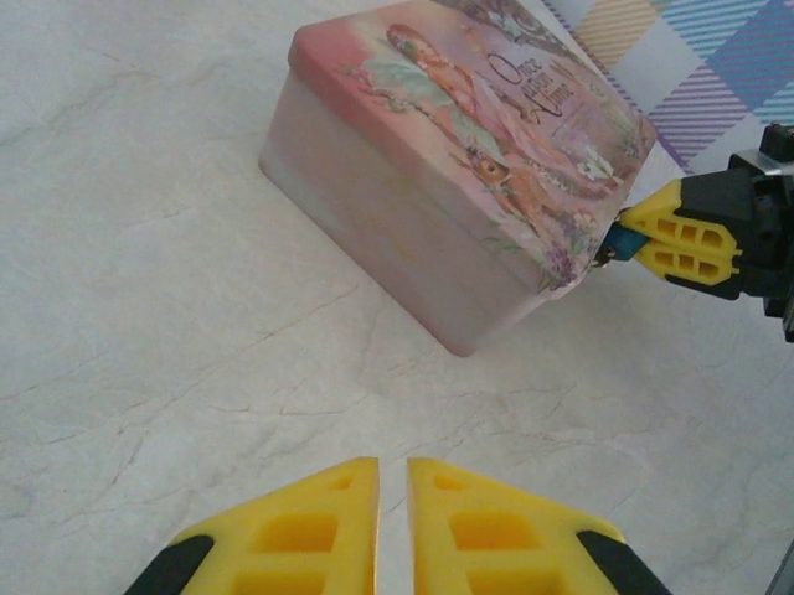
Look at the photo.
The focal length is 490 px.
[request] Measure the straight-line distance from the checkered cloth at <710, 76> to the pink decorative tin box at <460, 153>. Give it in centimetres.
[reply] ~57.0 cm
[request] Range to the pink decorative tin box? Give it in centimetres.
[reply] ~23.4 cm
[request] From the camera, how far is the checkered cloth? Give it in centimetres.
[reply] ~61.0 cm
